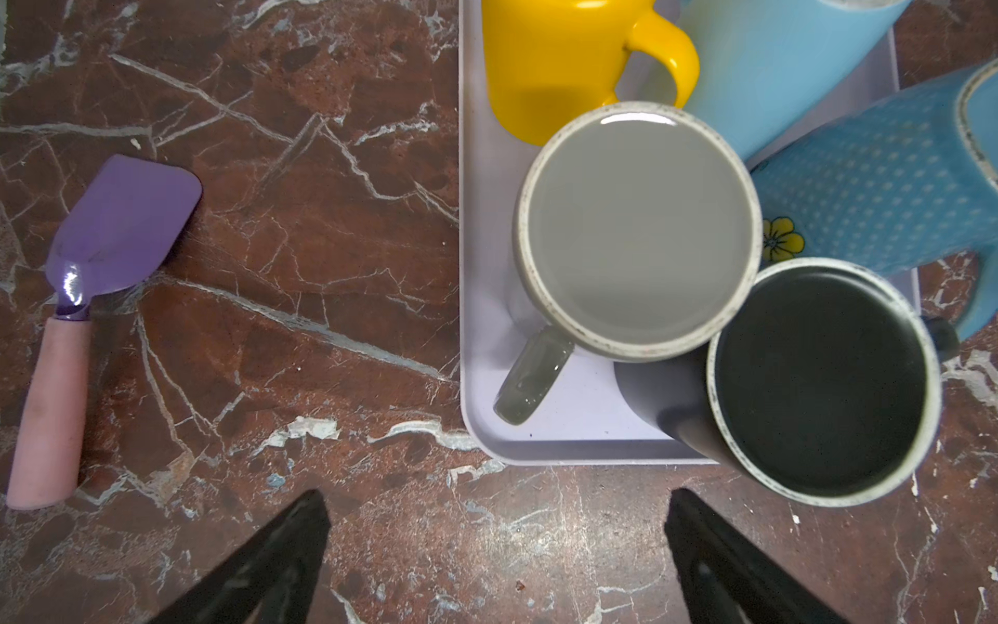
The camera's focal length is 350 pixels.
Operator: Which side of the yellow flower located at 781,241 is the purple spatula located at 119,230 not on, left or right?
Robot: right
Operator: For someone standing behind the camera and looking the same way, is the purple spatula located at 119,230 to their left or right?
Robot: left
